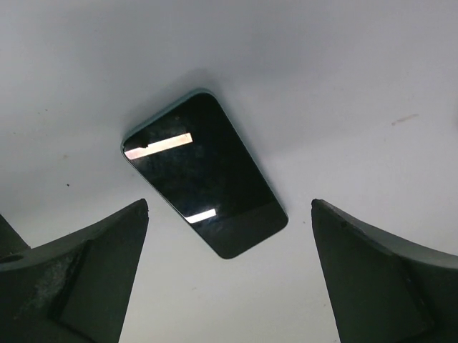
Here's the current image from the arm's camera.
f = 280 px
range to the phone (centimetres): 19
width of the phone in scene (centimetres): 7
